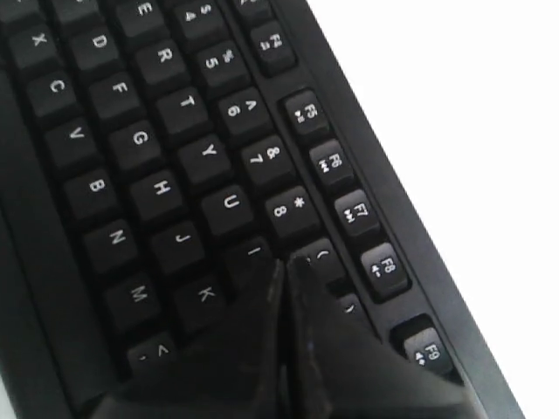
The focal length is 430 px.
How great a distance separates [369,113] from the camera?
17.0 centimetres

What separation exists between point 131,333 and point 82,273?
25 mm

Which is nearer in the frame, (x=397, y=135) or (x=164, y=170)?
(x=164, y=170)

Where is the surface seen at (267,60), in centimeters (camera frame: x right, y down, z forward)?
(-0.4, -4.6, 15.0)

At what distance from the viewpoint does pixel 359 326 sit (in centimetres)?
8.0

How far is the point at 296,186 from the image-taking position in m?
0.14

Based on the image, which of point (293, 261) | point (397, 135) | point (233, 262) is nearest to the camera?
point (293, 261)

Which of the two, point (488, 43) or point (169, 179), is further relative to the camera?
point (488, 43)

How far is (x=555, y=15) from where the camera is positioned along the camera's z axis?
18.0 cm

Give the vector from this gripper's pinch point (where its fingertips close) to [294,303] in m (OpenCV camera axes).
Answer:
(0.002, -0.010, -0.029)

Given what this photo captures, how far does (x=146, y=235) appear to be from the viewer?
0.14 metres

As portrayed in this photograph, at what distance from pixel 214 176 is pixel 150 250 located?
31mm

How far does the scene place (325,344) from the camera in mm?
73

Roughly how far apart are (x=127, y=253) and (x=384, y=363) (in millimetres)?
97

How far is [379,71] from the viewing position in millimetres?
173

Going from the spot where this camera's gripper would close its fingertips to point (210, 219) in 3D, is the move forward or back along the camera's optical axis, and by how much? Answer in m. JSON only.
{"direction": "forward", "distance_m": 0.020}

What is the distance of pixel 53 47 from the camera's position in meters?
0.15

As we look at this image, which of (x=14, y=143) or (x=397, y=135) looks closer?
(x=14, y=143)

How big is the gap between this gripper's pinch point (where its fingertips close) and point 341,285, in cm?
2.6

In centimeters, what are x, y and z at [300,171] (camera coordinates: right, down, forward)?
(0.7, -0.7, 14.5)

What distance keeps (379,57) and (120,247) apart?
0.12m

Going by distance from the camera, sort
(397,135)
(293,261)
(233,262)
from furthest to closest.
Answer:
1. (397,135)
2. (233,262)
3. (293,261)

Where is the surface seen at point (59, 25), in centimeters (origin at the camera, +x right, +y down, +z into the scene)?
(-7.7, -5.9, 15.3)

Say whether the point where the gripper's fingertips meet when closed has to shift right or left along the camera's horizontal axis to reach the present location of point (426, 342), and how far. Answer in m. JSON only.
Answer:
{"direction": "right", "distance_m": 0.044}

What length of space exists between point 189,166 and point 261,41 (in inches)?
2.00

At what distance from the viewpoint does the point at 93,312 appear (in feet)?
0.44

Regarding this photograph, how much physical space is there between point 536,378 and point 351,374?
127 mm
